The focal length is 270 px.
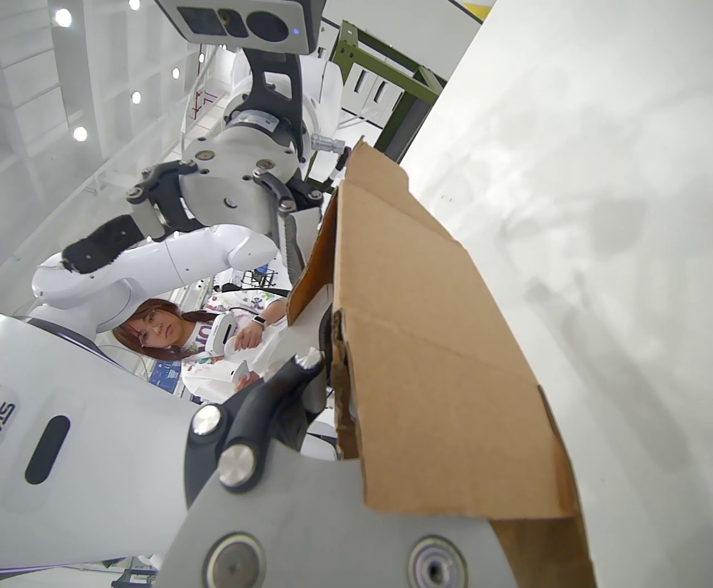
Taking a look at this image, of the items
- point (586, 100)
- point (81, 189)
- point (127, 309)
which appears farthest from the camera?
point (81, 189)

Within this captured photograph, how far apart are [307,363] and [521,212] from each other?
0.265 metres

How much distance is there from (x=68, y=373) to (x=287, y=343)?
38.0 cm

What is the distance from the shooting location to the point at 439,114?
16.87 inches

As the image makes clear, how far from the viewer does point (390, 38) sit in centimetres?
108.9

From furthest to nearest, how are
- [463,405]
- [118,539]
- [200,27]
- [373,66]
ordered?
[373,66], [118,539], [200,27], [463,405]

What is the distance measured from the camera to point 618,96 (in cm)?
18.2

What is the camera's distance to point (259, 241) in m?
0.434

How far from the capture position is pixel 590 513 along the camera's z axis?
0.147 meters

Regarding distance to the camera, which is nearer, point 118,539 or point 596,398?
point 596,398

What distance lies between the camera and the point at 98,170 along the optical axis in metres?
4.032

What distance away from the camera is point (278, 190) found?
14.8 centimetres

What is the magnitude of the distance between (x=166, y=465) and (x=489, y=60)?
27.02 inches

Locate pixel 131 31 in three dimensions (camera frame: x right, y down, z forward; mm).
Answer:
(-3296, -3688, 3625)

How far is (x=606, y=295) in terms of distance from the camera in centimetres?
17.2

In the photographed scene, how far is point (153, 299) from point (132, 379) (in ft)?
2.151

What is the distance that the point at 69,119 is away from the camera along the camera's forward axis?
10.880 ft

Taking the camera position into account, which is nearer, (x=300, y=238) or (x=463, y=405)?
(x=463, y=405)

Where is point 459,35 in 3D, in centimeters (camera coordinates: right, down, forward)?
(44.8, -97.1, 101.8)

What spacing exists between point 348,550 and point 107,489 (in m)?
0.407

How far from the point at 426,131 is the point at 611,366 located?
1.425ft

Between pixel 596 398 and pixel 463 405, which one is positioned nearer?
pixel 463 405

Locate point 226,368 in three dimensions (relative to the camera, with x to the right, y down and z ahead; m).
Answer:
(-0.415, 0.314, 0.883)
